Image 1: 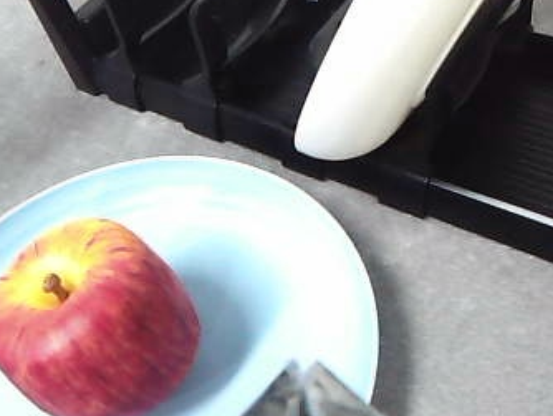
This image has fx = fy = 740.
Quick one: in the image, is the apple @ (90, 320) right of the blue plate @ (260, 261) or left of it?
left
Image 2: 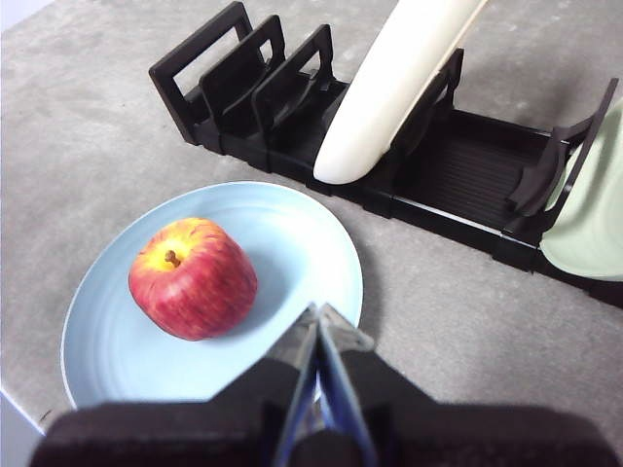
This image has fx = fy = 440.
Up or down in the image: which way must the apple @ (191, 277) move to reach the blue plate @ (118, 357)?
down
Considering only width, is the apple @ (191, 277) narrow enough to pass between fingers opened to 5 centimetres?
no
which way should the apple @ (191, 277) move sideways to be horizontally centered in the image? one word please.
right
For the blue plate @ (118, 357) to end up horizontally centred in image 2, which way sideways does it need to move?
right
